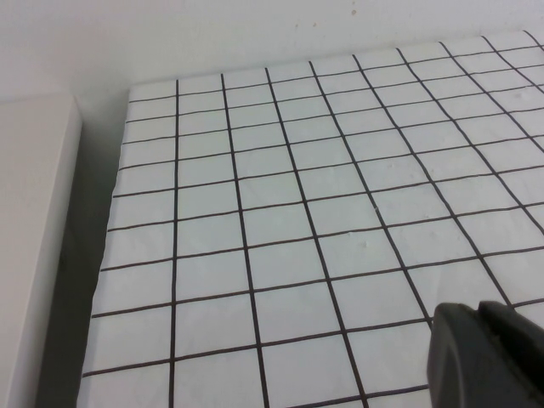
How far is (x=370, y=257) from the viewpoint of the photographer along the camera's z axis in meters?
0.332

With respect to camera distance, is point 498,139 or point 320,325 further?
point 498,139

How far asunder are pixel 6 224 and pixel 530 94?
1.507ft

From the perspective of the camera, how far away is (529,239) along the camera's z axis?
331mm

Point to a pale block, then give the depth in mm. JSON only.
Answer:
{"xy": [34, 239], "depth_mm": 380}

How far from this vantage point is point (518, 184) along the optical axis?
0.373 m

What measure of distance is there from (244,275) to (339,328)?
72 mm

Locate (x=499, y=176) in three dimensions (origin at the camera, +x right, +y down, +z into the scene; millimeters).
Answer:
(168, -22, 382)

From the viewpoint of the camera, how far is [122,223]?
0.382m

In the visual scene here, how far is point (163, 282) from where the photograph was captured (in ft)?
1.087

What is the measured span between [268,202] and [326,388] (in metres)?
0.158

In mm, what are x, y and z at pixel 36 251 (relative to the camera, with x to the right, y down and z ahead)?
(-171, 33, 371)

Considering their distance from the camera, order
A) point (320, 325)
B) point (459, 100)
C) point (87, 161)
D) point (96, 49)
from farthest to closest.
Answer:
1. point (87, 161)
2. point (96, 49)
3. point (459, 100)
4. point (320, 325)

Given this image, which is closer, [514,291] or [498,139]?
[514,291]

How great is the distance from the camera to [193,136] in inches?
18.45

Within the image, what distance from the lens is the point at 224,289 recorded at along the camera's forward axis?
1.057ft

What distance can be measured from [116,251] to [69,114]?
0.237 meters

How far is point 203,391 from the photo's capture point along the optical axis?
27.0 cm
